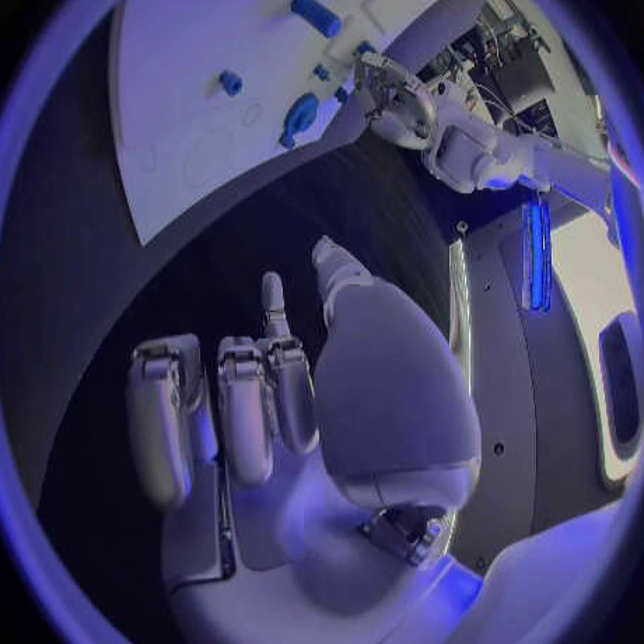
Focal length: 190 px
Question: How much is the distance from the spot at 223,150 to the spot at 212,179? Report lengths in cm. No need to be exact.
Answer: 4

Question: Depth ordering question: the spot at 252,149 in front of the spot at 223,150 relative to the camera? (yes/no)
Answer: No

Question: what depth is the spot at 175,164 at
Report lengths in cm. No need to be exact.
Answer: 11

